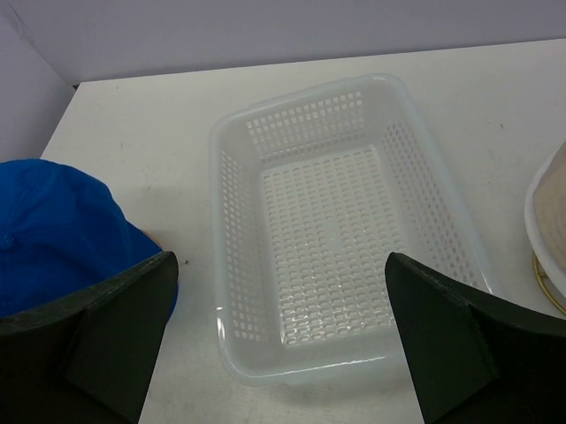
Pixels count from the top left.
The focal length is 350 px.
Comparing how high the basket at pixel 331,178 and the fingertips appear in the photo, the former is higher.
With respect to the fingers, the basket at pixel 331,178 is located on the right.
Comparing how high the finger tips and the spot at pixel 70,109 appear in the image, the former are lower.
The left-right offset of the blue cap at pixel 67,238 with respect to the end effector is 20.6 centimeters to the left.
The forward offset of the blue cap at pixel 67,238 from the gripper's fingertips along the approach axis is 11.5 centimeters.
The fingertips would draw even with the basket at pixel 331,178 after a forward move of 28.6 centimeters.
